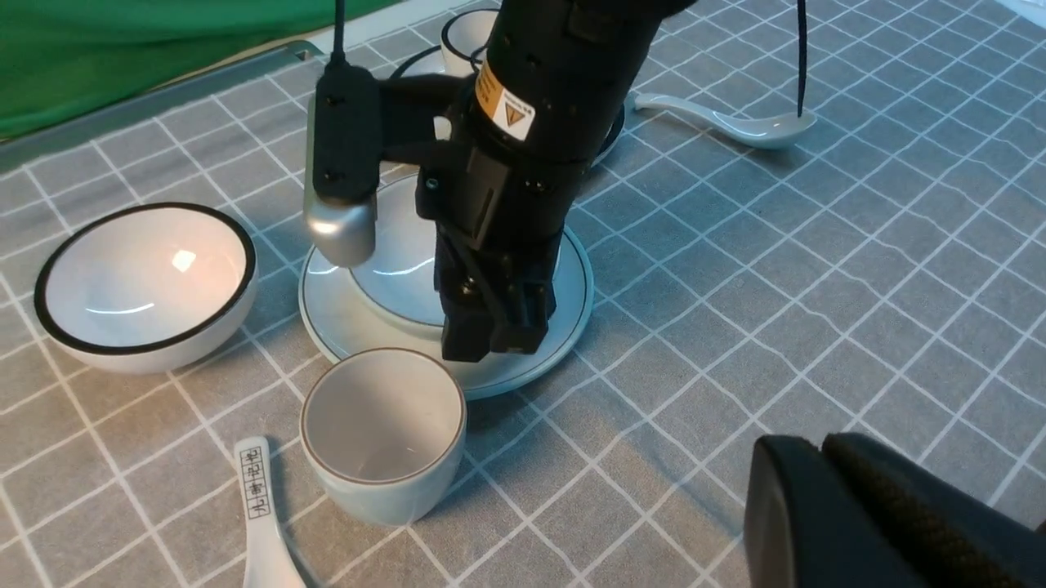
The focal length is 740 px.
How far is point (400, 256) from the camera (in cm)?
46.1
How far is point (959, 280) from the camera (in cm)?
51.0
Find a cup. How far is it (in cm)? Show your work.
Location: (382, 409)
Edges: (373, 523), (389, 348)
Size in the image = √((389 − 373)² + (523 − 348)²) = 176 px
True size ≈ 8.0 cm
Distance from the camera = focal length × true size ÷ size in the image = 740 × 8.0 ÷ 176 = 33.6 cm
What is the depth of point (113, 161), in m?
0.53
